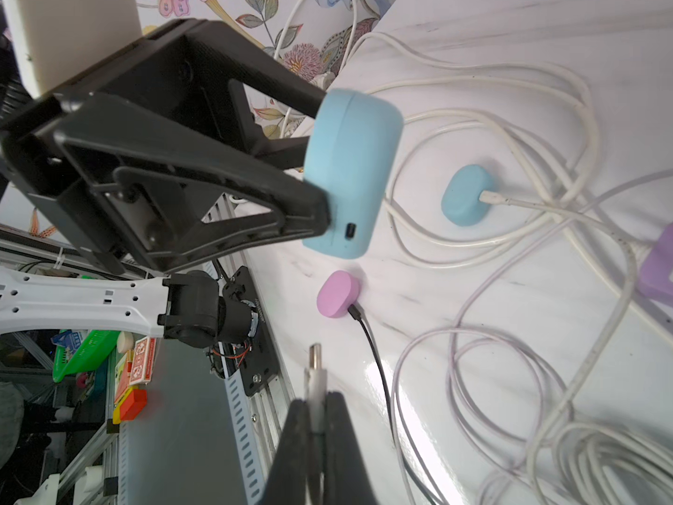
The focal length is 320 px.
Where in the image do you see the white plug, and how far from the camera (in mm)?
(314, 368), 96 mm

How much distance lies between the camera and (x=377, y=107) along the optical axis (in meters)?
0.092

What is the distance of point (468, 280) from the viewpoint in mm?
332

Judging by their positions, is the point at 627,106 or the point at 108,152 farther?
the point at 627,106

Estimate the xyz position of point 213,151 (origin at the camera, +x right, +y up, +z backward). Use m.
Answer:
(-0.037, 0.028, -0.089)

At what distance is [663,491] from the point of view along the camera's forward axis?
225mm

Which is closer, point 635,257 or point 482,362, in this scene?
point 635,257

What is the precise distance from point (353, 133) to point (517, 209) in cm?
29.0

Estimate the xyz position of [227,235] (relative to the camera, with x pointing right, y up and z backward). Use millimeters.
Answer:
(-40, 6, -110)

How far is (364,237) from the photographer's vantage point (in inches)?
4.06

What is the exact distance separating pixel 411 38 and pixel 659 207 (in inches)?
14.68

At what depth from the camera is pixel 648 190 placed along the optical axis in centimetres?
27.5

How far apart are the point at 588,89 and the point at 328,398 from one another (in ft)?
1.240

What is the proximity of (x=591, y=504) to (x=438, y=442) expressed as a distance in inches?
4.12

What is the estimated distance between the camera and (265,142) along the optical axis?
15.5 cm

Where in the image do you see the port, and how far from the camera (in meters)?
[350,230], 0.102 meters

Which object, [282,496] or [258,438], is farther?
[258,438]

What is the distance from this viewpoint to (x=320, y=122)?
0.296 ft

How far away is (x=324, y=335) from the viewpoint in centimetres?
41.9
